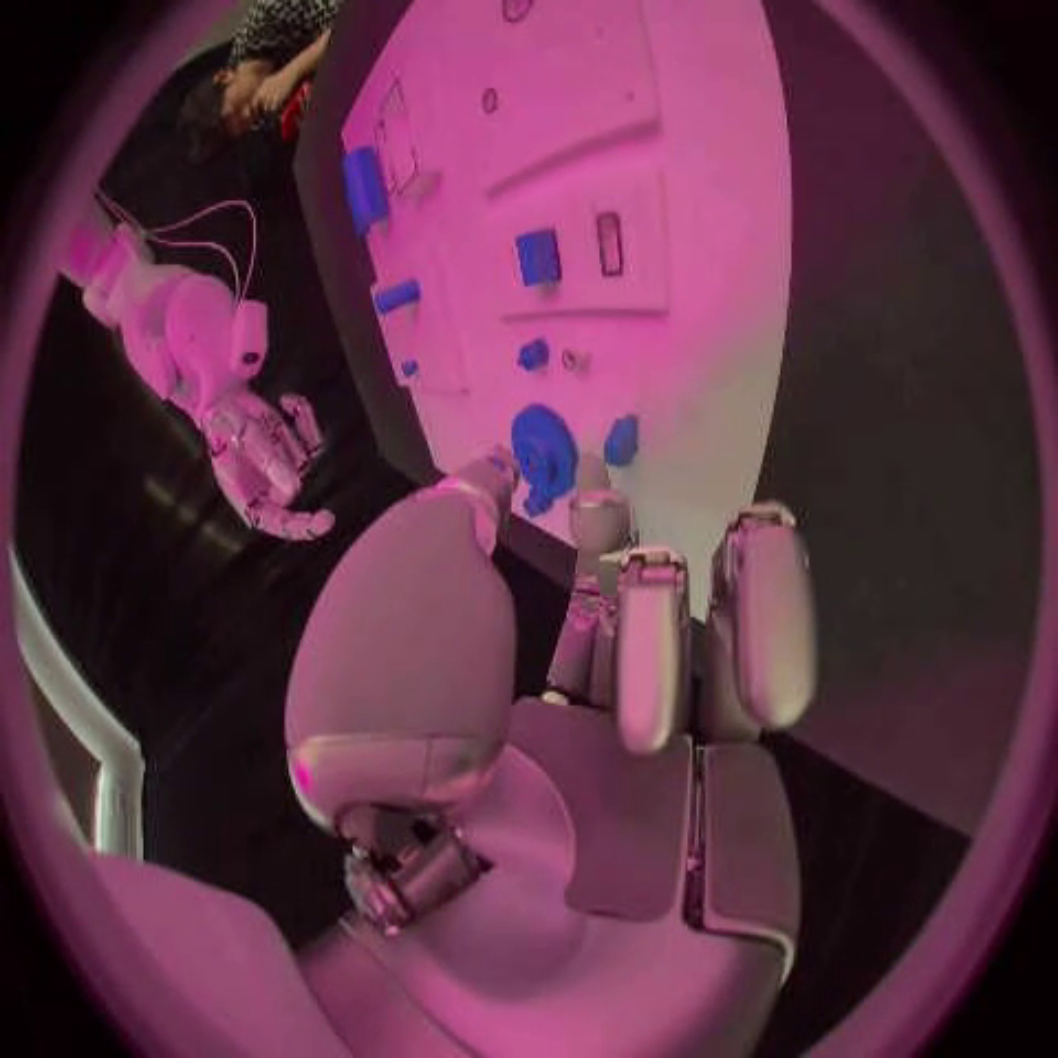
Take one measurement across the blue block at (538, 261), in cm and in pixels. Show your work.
True size ≈ 2.3 cm
Edges: (535, 233), (542, 283)
Apparent size = √((542 - 535)² + (283 - 233)²) = 50 px
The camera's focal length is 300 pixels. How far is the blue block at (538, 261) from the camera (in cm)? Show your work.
Distance from the camera = focal length · true size / apparent size = 300 · 2.3 / 50 = 13.8 cm
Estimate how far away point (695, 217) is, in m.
0.096
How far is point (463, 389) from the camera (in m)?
0.265
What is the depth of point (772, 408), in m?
0.119
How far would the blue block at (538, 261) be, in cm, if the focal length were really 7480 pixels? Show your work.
Distance from the camera = focal length · true size / apparent size = 7480 · 2.3 / 50 = 344.1 cm
